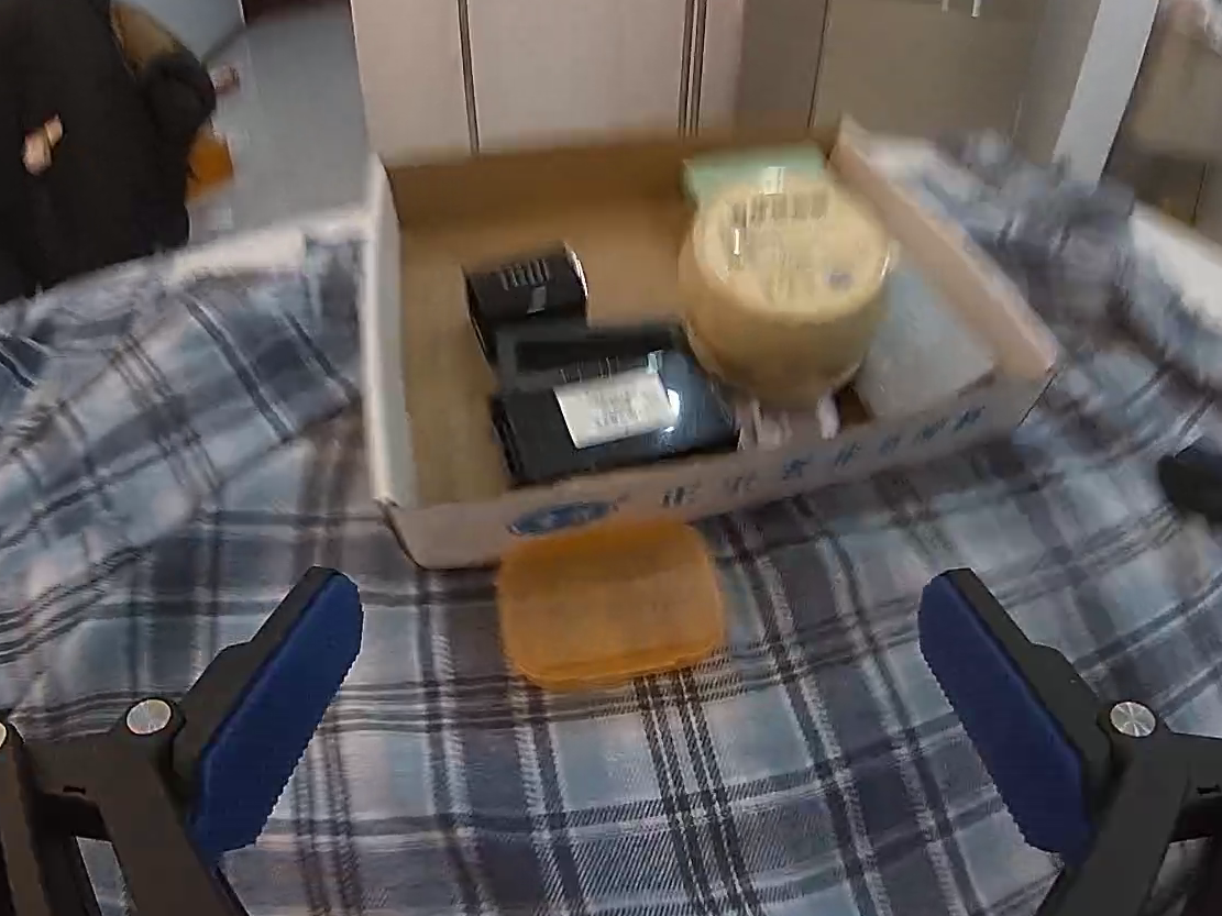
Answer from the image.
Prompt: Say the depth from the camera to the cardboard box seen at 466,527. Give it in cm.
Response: The cardboard box seen at 466,527 sits about 17.7 centimetres away.

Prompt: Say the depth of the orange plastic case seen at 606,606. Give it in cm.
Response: The orange plastic case seen at 606,606 sits about 17.6 centimetres away.

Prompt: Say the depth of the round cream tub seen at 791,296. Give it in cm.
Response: The round cream tub seen at 791,296 sits about 19.9 centimetres away.

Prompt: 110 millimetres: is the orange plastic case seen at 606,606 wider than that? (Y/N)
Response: N.

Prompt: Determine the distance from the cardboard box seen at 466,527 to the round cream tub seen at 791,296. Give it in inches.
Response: Looks like 4.5 inches.

